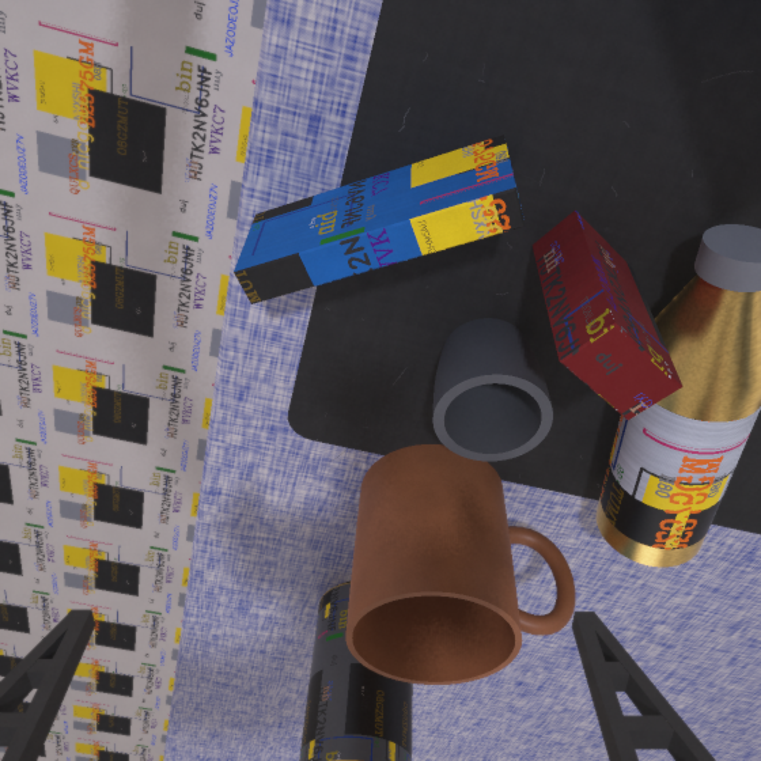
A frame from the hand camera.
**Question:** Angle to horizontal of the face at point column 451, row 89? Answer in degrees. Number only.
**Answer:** 0

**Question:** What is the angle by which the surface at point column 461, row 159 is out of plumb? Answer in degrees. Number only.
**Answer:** 0

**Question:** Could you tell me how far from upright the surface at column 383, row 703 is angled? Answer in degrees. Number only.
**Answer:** 0

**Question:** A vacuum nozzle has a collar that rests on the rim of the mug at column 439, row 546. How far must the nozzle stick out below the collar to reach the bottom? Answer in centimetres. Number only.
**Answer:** 9

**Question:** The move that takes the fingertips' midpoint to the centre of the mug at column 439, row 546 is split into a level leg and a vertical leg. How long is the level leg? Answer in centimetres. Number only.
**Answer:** 19

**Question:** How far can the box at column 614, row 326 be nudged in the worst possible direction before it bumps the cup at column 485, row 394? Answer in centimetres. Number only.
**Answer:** 3

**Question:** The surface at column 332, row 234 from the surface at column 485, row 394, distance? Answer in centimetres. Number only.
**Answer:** 13

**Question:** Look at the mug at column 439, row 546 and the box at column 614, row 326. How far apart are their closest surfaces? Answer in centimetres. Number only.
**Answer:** 11

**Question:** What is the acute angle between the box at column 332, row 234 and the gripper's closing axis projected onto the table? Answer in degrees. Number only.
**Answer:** 20

